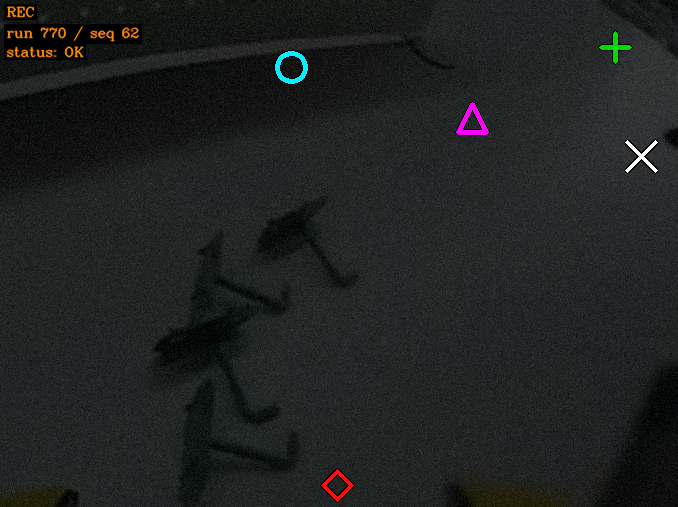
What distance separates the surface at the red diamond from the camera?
around 0.189 m
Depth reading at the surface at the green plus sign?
around 1.024 m
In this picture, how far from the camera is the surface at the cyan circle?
around 0.400 m
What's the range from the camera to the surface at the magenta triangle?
around 0.446 m
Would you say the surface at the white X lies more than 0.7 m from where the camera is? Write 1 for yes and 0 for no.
0
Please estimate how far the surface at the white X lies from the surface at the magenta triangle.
around 0.272 m
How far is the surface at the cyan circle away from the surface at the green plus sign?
around 0.959 m
